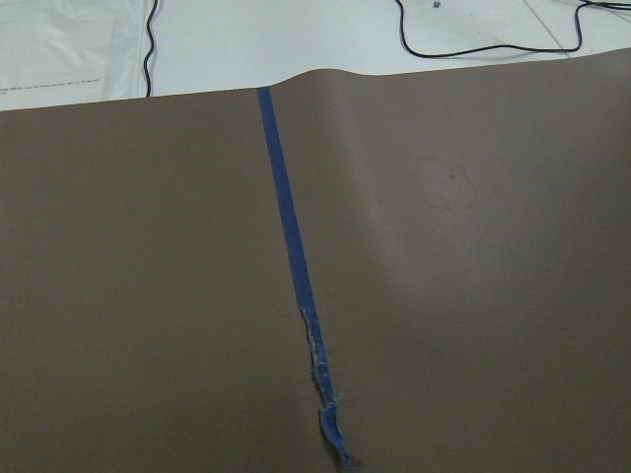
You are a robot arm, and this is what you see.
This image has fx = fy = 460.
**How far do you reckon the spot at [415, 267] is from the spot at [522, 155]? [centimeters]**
Roughly 13.5 centimeters.

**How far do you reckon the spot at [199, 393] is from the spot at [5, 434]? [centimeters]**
Roughly 9.6 centimeters.

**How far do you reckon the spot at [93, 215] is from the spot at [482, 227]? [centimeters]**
Roughly 25.6 centimeters.

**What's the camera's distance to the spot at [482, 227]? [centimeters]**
30.4 centimeters.

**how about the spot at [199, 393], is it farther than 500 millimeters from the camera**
No

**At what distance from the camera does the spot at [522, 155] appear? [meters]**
Around 0.342 meters.

